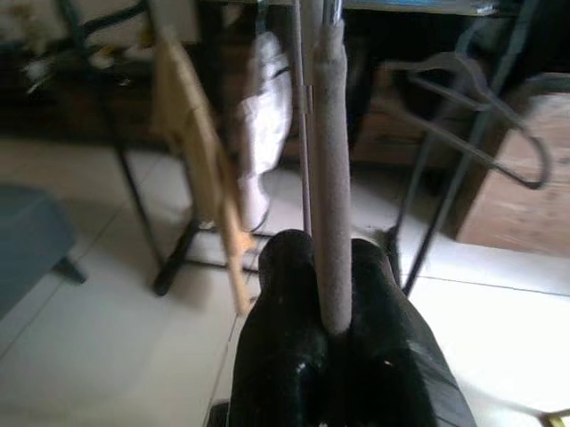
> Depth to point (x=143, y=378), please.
approximately 84 centimeters
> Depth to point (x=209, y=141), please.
approximately 60 centimeters
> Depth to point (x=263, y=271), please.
approximately 8 centimeters
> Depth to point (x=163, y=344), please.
approximately 89 centimeters
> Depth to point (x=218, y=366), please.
approximately 86 centimeters
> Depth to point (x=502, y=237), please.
approximately 114 centimeters
